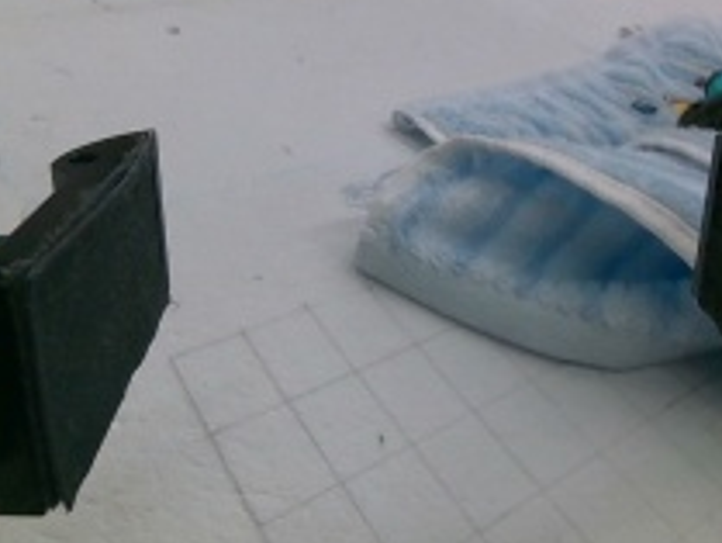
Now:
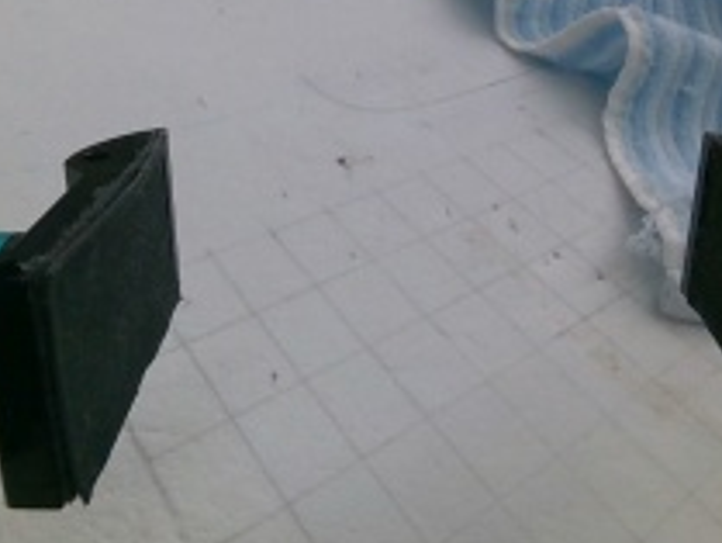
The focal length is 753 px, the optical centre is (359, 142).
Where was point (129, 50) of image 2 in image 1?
[212, 95]
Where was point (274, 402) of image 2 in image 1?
[381, 465]
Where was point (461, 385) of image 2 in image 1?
[570, 454]
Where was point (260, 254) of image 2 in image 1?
[355, 307]
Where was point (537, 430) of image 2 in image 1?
[653, 505]
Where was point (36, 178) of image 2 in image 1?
hidden
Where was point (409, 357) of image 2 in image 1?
[514, 422]
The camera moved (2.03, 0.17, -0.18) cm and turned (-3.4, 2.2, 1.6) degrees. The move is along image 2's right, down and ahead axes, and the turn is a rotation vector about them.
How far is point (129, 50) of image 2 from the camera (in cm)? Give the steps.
Same point in image 1: (212, 95)
Lens distortion: small
With the camera's turn undone = (212, 95) rotated by (3.4, -2.2, -1.6) degrees = (179, 54)
Shift in x = 179 - 129 = 50 px
Pixels from centre = 179 - 359 = -180 px
Depth = (focal length * move right - pixels from centre * move ahead) / shift = (753 * 2.03 - (-180) * (-0.18)) / 50 = (1528.59 - 32.4) / 50 = 1496.19 / 50 = 29.9 cm
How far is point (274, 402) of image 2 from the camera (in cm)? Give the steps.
Same point in image 1: (381, 465)
Lens distortion: small
With the camera's turn undone = (381, 465) rotated by (3.4, -2.2, -1.6) degrees = (360, 413)
Shift in x = 360 - 274 = 86 px
Pixels from centre = 360 - 359 = 1 px
Depth = (focal length * move right - pixels from centre * move ahead) / shift = (753 * 2.03 - 1 * (-0.18)) / 86 = (1528.59 - (-0.18)) / 86 = 1528.77 / 86 = 17.8 cm
